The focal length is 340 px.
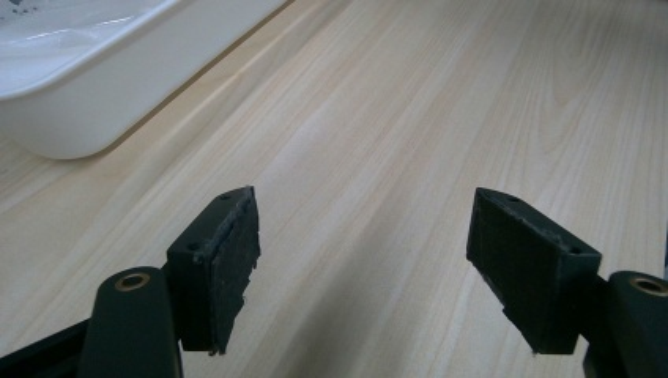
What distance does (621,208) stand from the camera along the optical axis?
0.589ft

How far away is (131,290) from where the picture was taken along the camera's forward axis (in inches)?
2.51

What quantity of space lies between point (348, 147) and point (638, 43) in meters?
0.241

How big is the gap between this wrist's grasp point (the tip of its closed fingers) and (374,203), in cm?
5.3

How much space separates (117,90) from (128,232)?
0.198ft

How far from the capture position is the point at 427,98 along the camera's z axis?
20.1 centimetres

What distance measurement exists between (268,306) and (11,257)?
10.5 centimetres

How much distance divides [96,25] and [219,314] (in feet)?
0.699

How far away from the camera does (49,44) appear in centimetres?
19.0

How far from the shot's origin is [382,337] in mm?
138

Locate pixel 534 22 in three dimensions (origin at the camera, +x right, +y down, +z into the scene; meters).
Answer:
(0.146, -0.122, 0.247)

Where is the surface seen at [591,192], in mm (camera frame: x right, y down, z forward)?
(138, 2, 182)

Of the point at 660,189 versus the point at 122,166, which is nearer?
the point at 122,166

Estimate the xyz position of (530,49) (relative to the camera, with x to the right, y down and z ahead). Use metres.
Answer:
(0.134, -0.096, 0.232)

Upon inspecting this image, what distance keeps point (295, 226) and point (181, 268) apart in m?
0.090

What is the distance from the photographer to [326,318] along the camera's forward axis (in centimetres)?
13.9

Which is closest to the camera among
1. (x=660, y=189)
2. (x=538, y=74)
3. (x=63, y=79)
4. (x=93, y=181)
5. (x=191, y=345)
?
(x=191, y=345)

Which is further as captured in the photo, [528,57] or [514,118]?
[528,57]

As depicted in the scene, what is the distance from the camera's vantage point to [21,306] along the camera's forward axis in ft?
0.425

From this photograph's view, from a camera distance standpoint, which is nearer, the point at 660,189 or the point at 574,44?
the point at 660,189

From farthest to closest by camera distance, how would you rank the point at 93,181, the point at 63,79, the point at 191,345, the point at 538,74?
1. the point at 538,74
2. the point at 93,181
3. the point at 63,79
4. the point at 191,345

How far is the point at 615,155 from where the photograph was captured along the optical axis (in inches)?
7.72

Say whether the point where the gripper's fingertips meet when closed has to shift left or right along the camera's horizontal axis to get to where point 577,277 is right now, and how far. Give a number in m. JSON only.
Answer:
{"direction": "right", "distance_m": 0.038}

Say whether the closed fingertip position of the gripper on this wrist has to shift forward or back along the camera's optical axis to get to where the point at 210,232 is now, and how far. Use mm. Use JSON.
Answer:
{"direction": "back", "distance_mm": 40}

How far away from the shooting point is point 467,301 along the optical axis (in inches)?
5.83

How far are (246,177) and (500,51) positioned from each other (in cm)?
18.8

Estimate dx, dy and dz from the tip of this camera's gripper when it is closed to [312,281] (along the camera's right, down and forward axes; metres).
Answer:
(-0.019, 0.032, 0.032)
